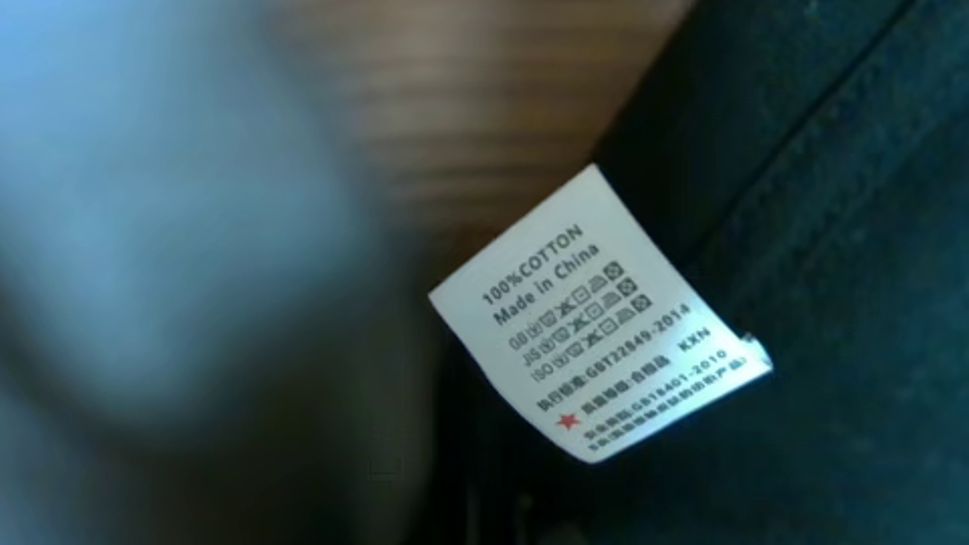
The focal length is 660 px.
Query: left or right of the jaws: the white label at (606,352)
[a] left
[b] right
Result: [b] right
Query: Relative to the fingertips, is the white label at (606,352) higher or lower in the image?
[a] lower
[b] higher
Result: [b] higher
